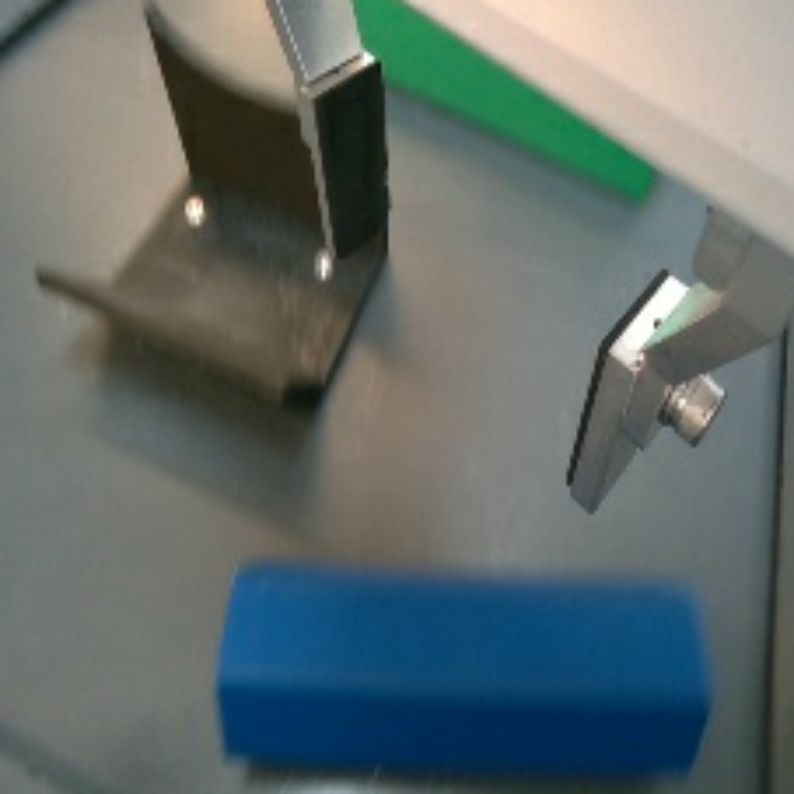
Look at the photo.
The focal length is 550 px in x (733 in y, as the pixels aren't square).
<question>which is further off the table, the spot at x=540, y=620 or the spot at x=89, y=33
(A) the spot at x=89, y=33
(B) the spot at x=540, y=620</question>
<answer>(B) the spot at x=540, y=620</answer>
